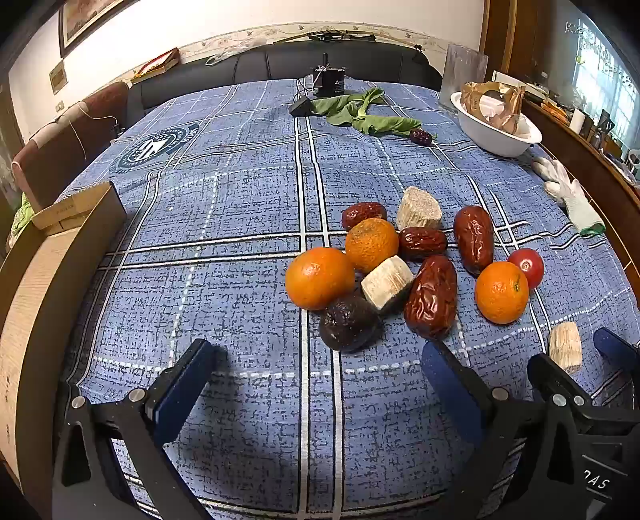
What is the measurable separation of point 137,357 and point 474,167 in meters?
0.34

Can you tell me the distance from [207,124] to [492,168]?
38.7cm

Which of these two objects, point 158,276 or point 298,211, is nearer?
point 158,276

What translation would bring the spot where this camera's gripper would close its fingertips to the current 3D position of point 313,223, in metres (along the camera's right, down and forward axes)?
(-0.004, -0.065, 0.031)

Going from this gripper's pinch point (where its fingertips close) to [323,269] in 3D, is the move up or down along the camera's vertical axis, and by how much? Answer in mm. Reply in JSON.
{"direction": "up", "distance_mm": 35}

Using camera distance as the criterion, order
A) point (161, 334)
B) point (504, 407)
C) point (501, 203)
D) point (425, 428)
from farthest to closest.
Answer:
point (501, 203), point (161, 334), point (425, 428), point (504, 407)

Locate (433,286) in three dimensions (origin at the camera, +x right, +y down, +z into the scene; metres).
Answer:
(0.052, 0.008, 0.103)

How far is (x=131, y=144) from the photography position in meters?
0.29

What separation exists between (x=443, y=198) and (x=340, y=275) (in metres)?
0.13

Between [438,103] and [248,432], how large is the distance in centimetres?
54.6

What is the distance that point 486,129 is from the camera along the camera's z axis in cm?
21.6

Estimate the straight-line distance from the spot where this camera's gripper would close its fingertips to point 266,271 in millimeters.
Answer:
46

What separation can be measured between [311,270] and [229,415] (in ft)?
0.25

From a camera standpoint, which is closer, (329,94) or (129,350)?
(129,350)

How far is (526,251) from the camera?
0.11 m

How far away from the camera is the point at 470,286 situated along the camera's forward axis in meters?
0.13

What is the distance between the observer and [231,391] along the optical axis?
0.10 m

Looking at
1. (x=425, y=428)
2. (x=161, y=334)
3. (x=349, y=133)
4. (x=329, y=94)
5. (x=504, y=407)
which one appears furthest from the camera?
(x=329, y=94)

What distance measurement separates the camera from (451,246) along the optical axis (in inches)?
5.88

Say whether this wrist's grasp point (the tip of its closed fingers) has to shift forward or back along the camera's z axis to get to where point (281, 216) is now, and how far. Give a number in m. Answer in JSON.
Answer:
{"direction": "forward", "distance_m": 0.034}

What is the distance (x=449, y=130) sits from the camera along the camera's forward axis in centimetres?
27.2

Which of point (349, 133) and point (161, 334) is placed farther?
point (349, 133)

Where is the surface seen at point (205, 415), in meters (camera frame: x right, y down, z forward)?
(-0.052, 0.067, 0.089)

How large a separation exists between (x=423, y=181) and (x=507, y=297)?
5.16 inches

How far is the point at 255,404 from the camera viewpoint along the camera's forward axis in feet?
0.31

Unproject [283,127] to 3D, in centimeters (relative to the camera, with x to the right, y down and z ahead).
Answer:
(-4.4, -17.4, 26.3)

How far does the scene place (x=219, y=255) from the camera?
145mm
